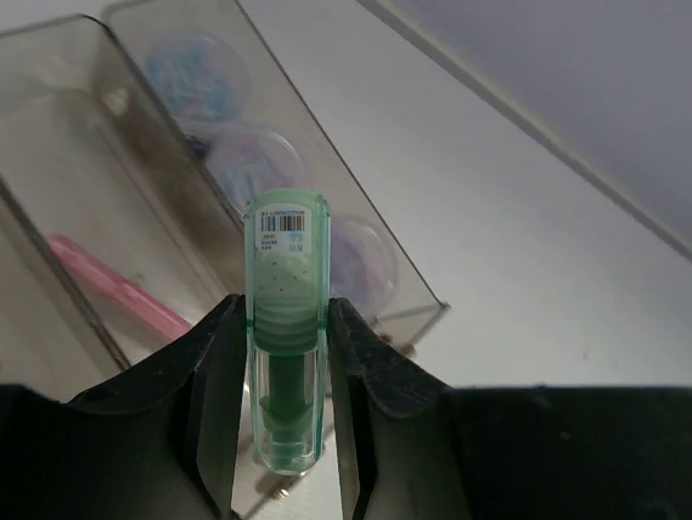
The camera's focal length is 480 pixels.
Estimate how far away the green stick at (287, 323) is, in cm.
14.3
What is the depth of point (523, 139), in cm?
46.8
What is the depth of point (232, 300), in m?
0.138
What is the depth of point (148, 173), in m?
0.274
